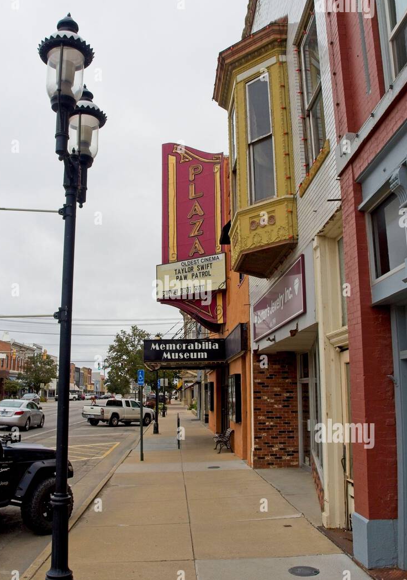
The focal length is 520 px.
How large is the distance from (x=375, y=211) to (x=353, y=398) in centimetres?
200

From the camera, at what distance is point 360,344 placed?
17.8 feet

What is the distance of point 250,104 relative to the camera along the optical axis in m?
10.0

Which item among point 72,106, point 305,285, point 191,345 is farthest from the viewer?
point 191,345

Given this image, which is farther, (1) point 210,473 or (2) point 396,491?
(1) point 210,473

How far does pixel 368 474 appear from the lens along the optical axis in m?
5.12

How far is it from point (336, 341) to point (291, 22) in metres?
5.80

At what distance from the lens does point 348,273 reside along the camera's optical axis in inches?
236

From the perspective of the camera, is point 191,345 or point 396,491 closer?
point 396,491

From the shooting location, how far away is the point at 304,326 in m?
7.87

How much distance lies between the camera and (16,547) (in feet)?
21.4

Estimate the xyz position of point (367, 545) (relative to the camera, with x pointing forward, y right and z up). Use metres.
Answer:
(5.11, 1.62, -2.53)

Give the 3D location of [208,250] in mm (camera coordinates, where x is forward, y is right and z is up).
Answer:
(18147, 166, 1365)

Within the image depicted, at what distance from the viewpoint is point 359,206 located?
5757 millimetres

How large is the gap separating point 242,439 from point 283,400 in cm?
234

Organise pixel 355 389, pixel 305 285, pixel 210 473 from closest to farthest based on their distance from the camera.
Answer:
pixel 355 389 → pixel 305 285 → pixel 210 473

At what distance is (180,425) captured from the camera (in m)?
28.6

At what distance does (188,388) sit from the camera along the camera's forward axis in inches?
2480

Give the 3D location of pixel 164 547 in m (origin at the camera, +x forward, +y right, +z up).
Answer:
(6.20, -0.48, -3.14)

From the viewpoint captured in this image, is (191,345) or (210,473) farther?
(191,345)

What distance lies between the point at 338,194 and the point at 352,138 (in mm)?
783

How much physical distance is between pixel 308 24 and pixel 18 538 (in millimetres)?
8822

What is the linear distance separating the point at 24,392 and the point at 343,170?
76.0 meters
